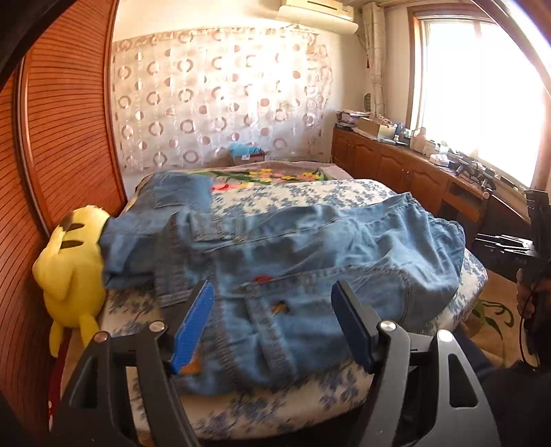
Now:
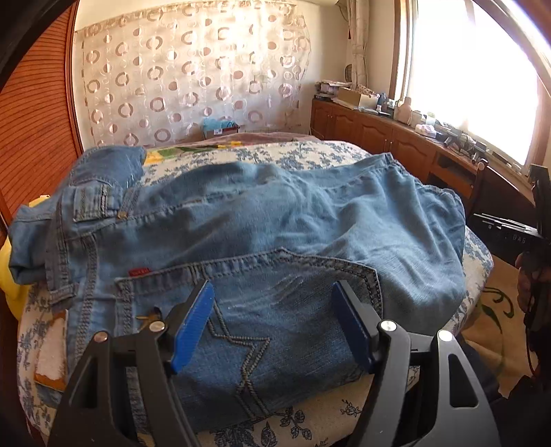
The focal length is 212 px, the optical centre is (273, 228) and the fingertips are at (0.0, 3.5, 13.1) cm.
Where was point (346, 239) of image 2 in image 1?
[388, 257]
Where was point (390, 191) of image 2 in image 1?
[409, 224]
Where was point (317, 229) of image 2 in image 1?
[368, 252]
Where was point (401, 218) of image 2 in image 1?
[417, 245]
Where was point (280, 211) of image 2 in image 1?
[347, 241]
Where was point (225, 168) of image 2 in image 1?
[306, 210]
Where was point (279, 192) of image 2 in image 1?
[343, 228]
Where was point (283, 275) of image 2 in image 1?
[355, 277]
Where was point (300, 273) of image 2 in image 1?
[365, 277]
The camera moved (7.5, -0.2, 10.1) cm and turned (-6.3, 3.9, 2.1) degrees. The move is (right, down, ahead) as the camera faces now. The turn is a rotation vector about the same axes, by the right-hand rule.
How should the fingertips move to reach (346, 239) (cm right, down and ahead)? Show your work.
Match in image 1: (388, 257)
Lens distortion: too large to triangulate
Estimated depth ≈ 15.7 cm
Right of the camera ≈ 5.6 cm
Down from the camera ≈ 0.8 cm
Offset = (right, down, depth) - fingertips = (5.6, 0.8, 15.7) - (0.0, 3.5, 13.1) = (5.6, -2.7, 2.6) cm
Between the fingers? no
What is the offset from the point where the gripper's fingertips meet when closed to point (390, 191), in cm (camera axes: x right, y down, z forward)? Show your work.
Match in image 1: (409, 224)
Lens distortion: too large to triangulate
Estimated depth ≈ 28.7 cm
Right of the camera ≈ 17.9 cm
Down from the camera ≈ -5.8 cm
Offset = (right, down, depth) - fingertips = (17.9, -5.8, 28.7) - (0.0, 3.5, 13.1) = (17.9, -9.3, 15.6) cm
Between the fingers? no
